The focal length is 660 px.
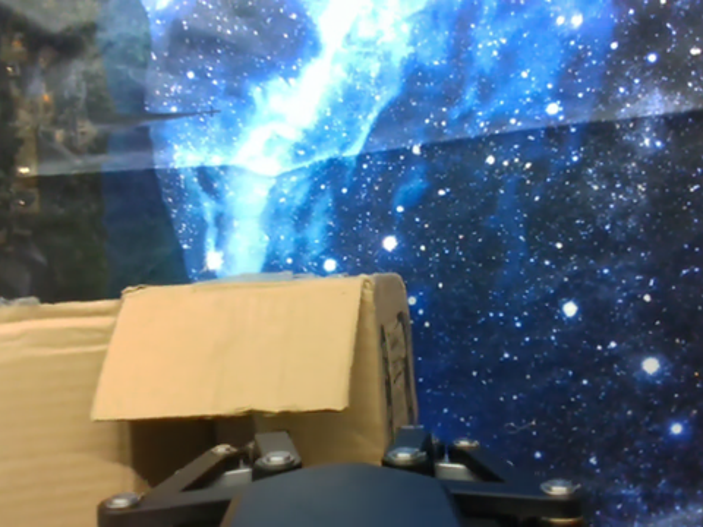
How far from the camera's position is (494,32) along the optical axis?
15.32 inches

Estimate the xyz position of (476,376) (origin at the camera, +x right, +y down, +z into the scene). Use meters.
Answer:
(0.072, 0.065, 0.395)

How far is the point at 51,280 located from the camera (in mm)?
450

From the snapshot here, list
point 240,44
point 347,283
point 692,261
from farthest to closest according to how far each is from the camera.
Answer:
1. point 240,44
2. point 692,261
3. point 347,283

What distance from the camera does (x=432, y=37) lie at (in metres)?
0.397

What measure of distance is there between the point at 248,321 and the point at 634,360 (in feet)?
0.744

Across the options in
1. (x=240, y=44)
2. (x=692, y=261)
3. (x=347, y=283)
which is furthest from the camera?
(x=240, y=44)

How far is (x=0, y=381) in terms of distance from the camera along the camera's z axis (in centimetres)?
28.1

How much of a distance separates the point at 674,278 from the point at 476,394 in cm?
12.6

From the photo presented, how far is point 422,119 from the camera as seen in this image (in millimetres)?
399

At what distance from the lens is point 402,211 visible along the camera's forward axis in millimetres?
402

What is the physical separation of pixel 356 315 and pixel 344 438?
52mm

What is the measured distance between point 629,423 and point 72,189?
1.209 feet

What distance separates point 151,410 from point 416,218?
0.198m

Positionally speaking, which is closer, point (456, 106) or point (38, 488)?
point (38, 488)

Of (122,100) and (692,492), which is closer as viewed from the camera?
(692,492)

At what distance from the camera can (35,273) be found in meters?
0.452

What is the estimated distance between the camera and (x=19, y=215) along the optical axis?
45.2 centimetres

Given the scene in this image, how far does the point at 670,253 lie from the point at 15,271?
405mm

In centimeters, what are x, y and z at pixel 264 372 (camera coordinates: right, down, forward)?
(-3.3, 4.1, 25.9)

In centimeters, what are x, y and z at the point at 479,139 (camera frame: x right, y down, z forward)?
(7.4, -7.2, 39.2)

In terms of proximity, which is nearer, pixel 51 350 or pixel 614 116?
pixel 51 350

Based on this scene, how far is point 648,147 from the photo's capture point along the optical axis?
1.228 feet
